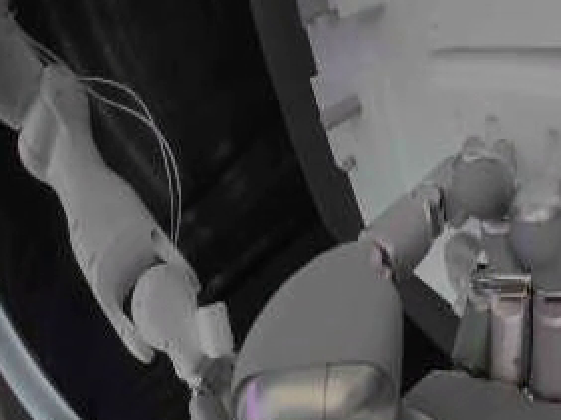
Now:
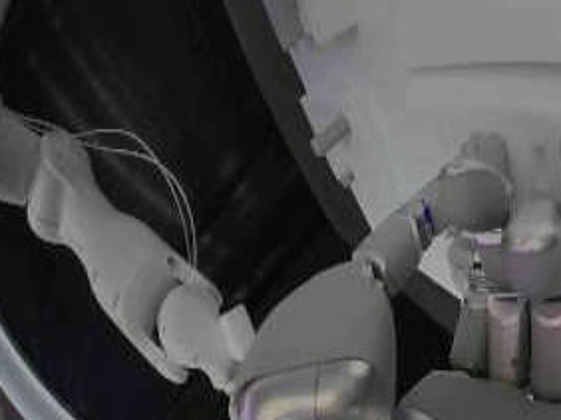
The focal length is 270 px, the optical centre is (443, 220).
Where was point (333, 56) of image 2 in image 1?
[352, 36]
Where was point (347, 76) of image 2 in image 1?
[364, 56]
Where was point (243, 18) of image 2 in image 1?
out of view
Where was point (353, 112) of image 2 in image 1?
[366, 91]
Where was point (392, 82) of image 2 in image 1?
[411, 64]
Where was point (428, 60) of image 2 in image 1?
[453, 41]
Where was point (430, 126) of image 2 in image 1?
[445, 109]
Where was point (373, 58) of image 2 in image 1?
[394, 39]
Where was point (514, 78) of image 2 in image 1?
[534, 64]
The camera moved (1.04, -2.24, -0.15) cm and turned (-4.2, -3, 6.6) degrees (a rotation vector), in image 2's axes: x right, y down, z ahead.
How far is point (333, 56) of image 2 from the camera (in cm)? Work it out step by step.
In image 1: (352, 36)
Lens distortion: too large to triangulate
Depth ≈ 20.3 cm
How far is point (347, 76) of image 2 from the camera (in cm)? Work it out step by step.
In image 1: (364, 56)
Lens distortion: too large to triangulate
Depth ≈ 20.5 cm
